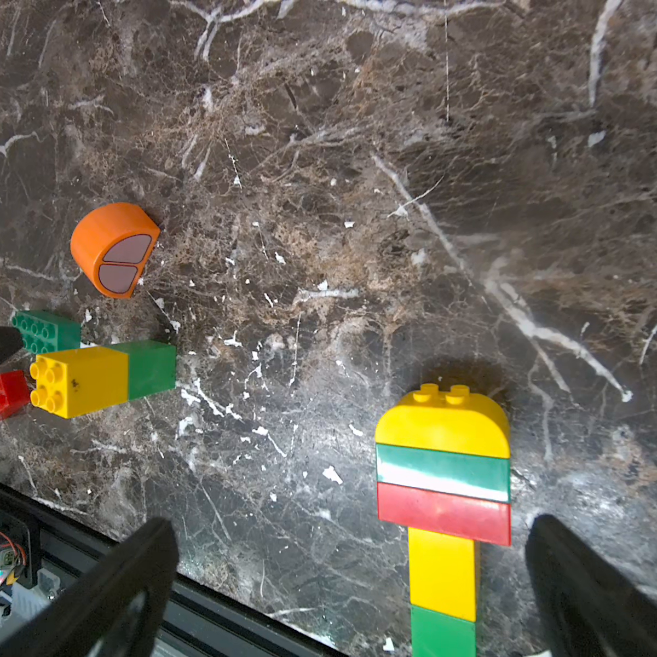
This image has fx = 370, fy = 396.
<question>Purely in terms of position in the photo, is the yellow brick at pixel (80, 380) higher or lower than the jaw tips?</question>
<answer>higher</answer>
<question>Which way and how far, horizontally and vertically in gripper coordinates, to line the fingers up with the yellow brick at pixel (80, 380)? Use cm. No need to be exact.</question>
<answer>left by 17 cm; down by 4 cm</answer>
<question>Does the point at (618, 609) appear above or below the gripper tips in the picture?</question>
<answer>below</answer>
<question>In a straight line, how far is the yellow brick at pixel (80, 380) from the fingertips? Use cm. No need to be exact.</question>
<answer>21 cm</answer>
